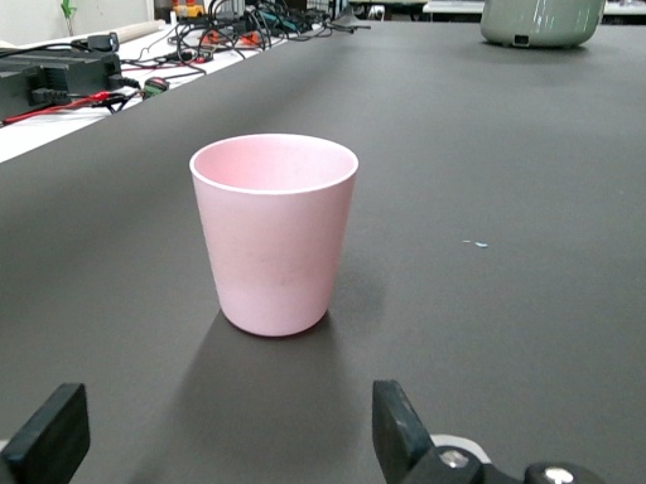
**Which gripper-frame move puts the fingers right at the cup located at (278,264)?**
right: 16 millimeters, up: 44 millimeters and forward: 49 millimeters

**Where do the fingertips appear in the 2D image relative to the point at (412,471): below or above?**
above

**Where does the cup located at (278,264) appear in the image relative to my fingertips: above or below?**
above

